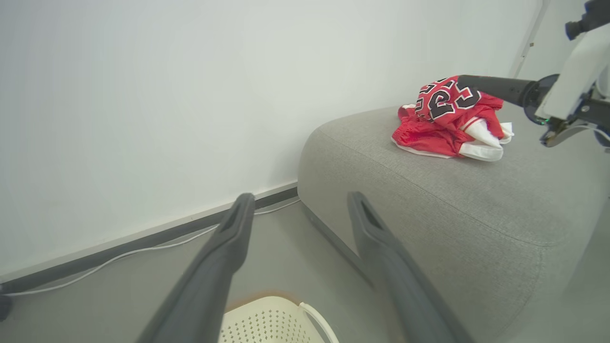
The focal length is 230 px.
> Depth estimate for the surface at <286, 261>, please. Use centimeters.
66.4
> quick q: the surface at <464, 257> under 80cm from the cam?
yep
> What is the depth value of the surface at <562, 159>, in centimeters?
42.6
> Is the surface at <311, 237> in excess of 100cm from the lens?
nope
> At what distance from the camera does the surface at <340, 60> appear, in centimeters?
72.3
